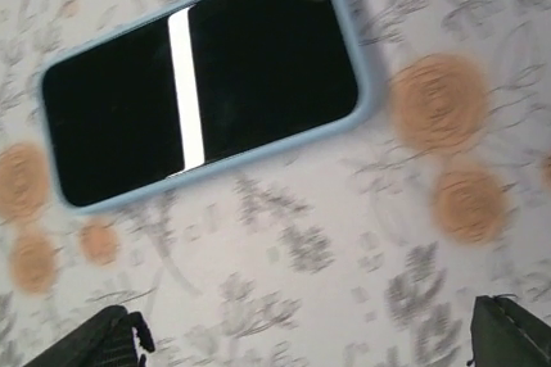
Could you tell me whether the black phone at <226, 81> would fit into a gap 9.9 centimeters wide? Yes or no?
Yes.

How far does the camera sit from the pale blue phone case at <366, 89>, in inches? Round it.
8 inches.

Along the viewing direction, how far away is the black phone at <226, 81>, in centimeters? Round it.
23 centimeters.

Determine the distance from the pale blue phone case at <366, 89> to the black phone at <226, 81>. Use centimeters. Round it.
6 centimeters.

